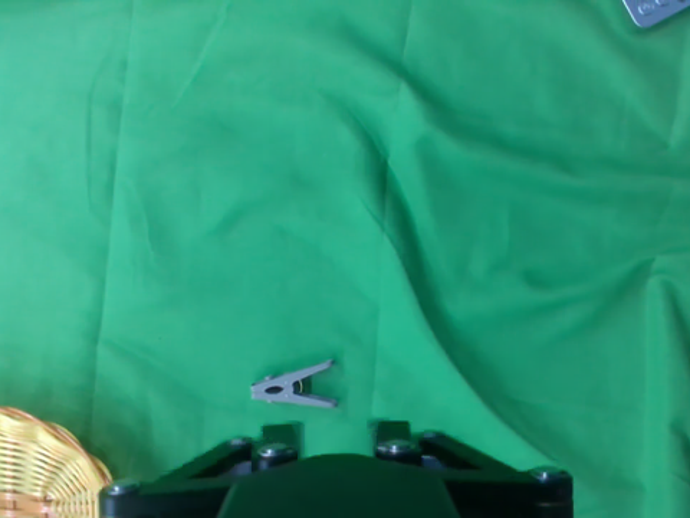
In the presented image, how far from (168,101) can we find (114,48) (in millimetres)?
50

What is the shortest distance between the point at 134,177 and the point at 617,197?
0.320 metres

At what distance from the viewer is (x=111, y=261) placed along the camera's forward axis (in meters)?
0.429

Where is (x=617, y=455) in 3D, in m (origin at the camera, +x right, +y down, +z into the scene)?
(0.179, 0.129, 0.429)

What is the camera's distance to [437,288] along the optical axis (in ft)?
1.409

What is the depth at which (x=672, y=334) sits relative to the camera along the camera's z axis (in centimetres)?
42.9

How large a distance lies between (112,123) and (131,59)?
0.044 metres

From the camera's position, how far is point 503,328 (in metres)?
0.430

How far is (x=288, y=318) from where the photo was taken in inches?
16.90

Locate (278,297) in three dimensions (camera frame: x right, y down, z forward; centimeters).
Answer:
(-4.4, 2.5, 42.9)

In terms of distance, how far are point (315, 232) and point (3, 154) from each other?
0.211 m

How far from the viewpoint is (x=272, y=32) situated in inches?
16.93

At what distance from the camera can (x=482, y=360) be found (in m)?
0.429

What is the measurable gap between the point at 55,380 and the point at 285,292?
160mm

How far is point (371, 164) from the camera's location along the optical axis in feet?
1.410

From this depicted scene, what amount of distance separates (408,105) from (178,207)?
0.167m

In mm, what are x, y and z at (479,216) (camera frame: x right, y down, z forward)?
(89, -28, 430)

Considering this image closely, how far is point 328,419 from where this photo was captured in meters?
0.429
